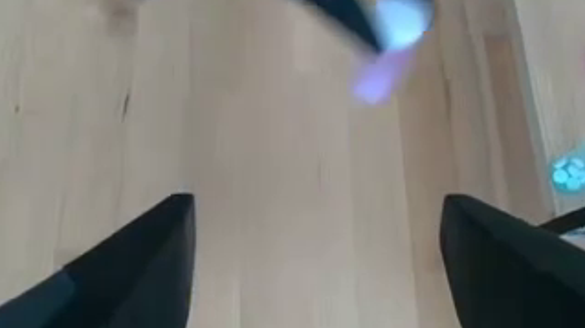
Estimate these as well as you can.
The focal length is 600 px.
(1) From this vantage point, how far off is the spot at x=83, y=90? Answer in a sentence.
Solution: The range from the camera to the spot at x=83, y=90 is 49.3 cm.
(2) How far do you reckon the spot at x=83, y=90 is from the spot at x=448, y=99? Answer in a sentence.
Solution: The 3D distance between the spot at x=83, y=90 and the spot at x=448, y=99 comes to 32.8 cm.
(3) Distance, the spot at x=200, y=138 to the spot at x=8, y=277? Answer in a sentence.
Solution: The actual distance between the spot at x=200, y=138 and the spot at x=8, y=277 is close to 18.3 cm.
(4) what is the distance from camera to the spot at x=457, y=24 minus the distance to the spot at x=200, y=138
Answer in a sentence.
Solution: Compared with the spot at x=200, y=138, the spot at x=457, y=24 is farther from the lens by 8.6 cm.
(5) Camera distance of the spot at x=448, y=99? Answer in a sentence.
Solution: The spot at x=448, y=99 lies at roughly 55.6 cm from the camera.
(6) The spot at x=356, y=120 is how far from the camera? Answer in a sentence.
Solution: Seen from the camera, the spot at x=356, y=120 lies at a depth of 53.2 cm.
